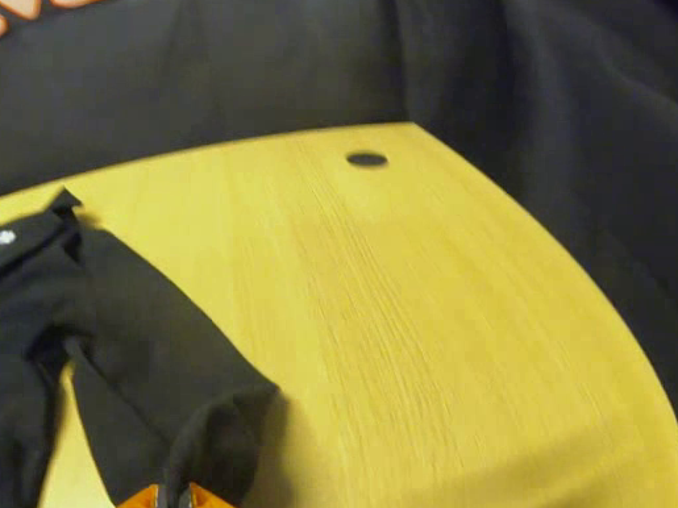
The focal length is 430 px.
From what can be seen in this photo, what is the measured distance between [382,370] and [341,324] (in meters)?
0.058

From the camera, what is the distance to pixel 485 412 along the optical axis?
0.903 feet

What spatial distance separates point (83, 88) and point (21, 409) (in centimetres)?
67.0

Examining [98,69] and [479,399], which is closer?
[479,399]

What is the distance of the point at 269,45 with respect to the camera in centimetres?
72.9

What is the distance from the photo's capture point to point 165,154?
772 millimetres

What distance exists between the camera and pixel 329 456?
23.8 centimetres

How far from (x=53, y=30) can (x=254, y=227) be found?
577mm

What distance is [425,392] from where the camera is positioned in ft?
0.942

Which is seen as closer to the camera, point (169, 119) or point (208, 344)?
point (208, 344)

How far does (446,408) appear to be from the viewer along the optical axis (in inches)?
10.87

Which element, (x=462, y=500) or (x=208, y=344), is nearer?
(x=462, y=500)

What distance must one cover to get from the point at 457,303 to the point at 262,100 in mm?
594

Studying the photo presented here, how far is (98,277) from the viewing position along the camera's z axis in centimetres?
36.5

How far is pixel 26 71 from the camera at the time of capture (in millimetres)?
580

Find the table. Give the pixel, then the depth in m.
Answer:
(446,362), 0.313 m

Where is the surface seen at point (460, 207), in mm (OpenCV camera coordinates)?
(155, -70, 530)

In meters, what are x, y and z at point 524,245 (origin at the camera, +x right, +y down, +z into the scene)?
(0.215, -0.023, 0.466)
